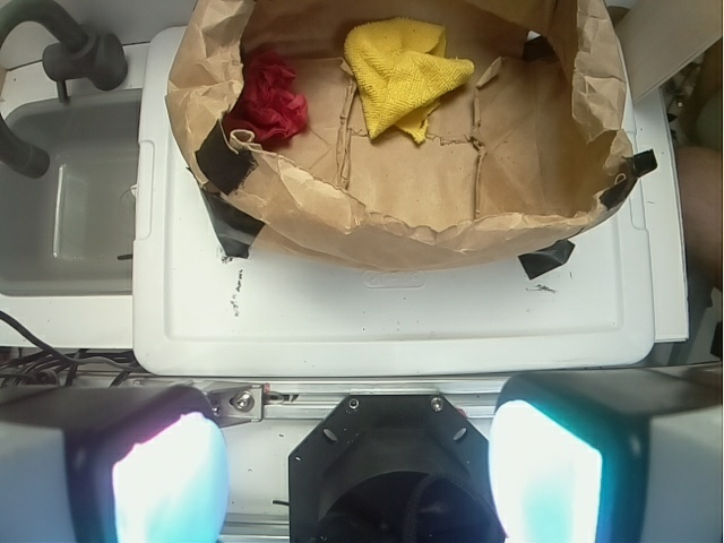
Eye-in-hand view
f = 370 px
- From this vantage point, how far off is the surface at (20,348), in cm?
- 31.8 centimetres
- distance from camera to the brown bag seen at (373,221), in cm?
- 16.3 centimetres
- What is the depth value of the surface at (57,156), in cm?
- 37.5 centimetres
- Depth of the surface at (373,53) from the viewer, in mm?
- 283 millimetres
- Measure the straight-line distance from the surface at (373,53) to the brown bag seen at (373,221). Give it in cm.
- 19.2 centimetres
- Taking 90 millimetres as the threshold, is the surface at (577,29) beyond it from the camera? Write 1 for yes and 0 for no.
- 1
